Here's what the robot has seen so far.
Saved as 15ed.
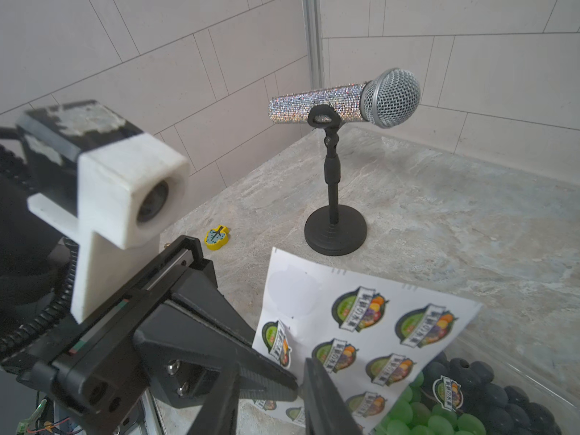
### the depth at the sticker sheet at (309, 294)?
9.7cm from the camera.

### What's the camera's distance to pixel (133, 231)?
Roughly 8.4cm.

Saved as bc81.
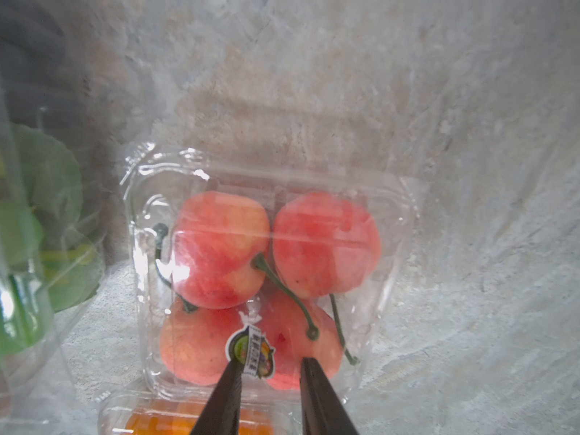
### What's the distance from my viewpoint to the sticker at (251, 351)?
Its depth is about 9.4cm.

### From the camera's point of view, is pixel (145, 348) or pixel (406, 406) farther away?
Farther: pixel (406, 406)

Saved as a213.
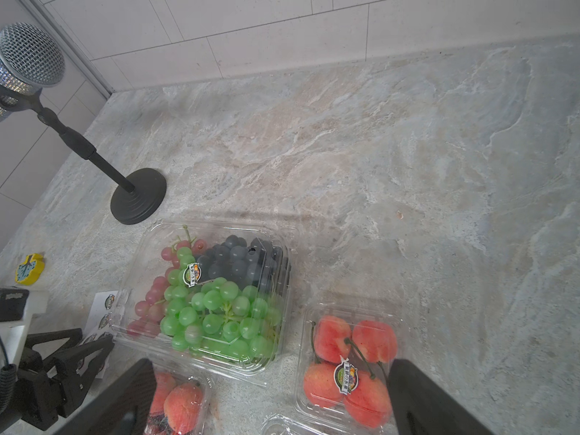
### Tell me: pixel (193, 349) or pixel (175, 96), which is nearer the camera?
Pixel (193, 349) is closer.

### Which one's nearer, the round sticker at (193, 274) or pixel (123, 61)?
The round sticker at (193, 274), I think.

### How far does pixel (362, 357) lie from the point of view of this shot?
Close to 23.2cm.

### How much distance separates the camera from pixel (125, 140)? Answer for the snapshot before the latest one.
It's 10.3cm away.

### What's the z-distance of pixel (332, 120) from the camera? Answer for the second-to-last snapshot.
It's roughly 11.1cm from the lens.

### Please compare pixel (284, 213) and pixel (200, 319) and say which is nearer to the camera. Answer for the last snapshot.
Pixel (200, 319) is closer.

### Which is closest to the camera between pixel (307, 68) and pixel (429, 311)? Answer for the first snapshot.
Pixel (429, 311) is the nearer one.

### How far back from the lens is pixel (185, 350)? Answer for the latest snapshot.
That's 23.8cm.

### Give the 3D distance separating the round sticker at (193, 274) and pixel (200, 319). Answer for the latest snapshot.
It comes to 4.4cm.

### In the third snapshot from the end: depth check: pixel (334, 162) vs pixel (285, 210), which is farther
Farther: pixel (285, 210)

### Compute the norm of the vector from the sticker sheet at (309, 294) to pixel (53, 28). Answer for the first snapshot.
My estimate is 59.2cm.

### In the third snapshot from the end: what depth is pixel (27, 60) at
The camera is 38.3cm from pixel (27, 60).

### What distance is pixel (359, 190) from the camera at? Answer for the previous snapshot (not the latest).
12.2cm from the camera.

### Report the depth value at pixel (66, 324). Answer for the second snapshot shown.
Estimated at 12.5cm.

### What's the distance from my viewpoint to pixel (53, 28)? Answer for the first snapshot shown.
I'd say 39.0cm.

